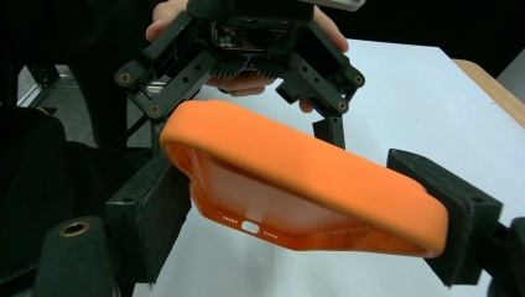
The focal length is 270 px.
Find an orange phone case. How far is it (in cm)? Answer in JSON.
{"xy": [232, 162], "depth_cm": 5.6}
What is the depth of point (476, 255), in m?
0.064
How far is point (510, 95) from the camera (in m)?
0.502
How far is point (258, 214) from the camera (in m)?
0.137
